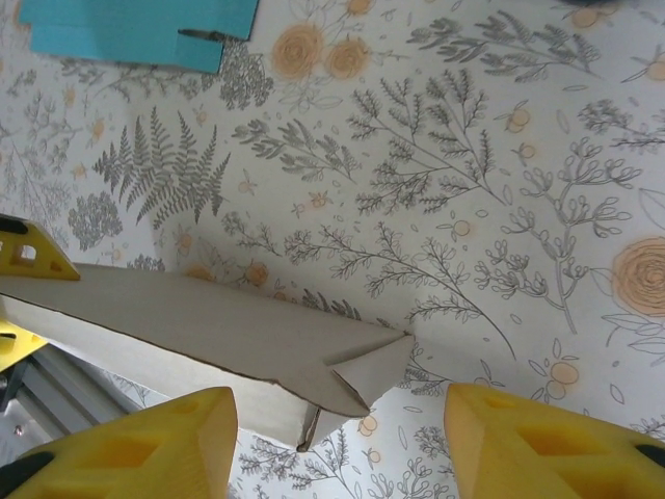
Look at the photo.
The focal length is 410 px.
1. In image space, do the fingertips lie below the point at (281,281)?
yes
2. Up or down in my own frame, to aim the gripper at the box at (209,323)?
down
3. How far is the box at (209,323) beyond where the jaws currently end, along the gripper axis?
~2.7 inches
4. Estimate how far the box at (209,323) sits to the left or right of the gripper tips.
2.1 inches left
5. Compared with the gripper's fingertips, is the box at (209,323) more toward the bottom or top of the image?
top
